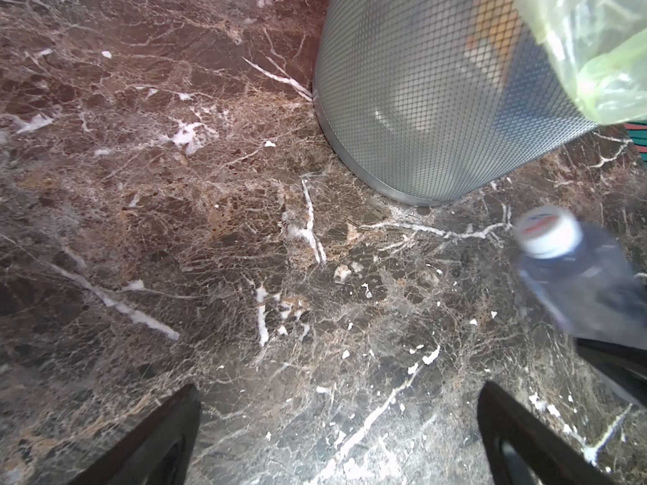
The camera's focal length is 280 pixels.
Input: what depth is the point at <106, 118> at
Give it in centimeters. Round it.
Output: 21 cm
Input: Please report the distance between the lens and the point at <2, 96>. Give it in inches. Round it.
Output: 8 in
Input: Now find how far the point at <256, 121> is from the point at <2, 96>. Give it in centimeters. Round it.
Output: 16 cm
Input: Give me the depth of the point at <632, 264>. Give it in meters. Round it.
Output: 0.37 m
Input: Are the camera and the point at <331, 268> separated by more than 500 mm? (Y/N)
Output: N
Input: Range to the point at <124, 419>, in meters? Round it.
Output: 0.17 m
